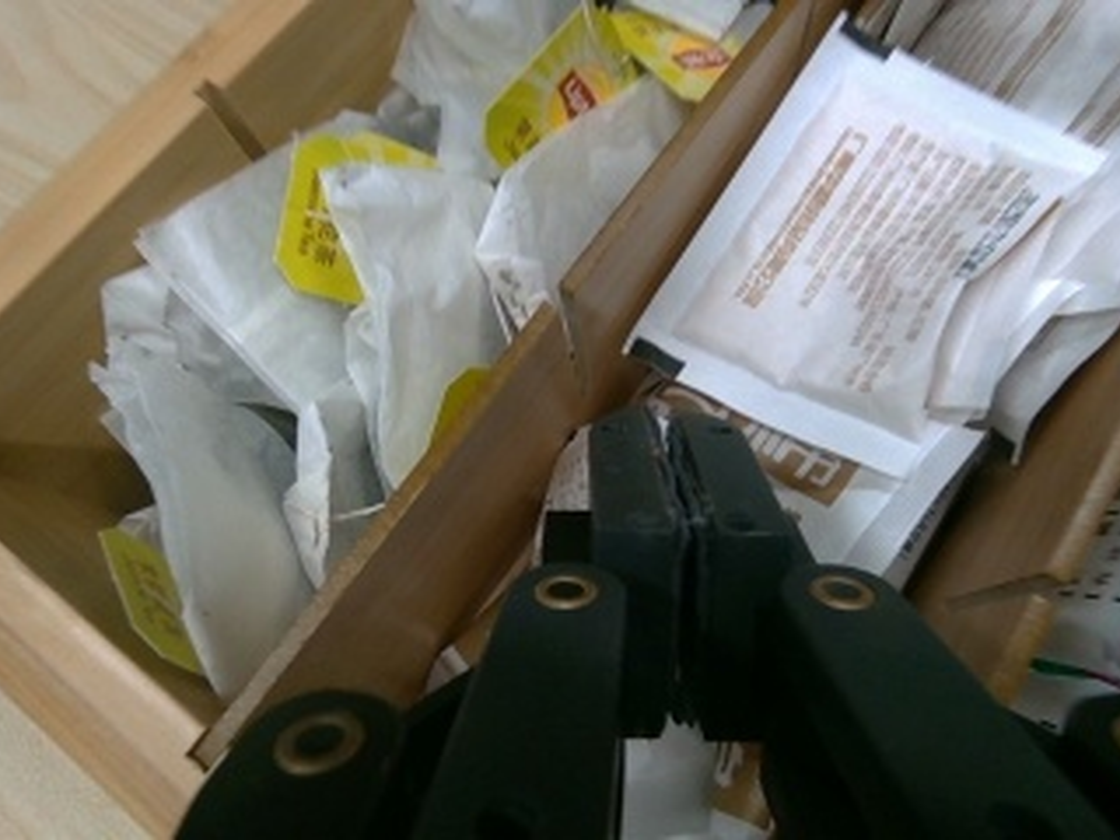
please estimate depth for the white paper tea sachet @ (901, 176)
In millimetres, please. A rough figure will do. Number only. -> 124
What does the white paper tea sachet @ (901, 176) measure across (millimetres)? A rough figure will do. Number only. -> 42
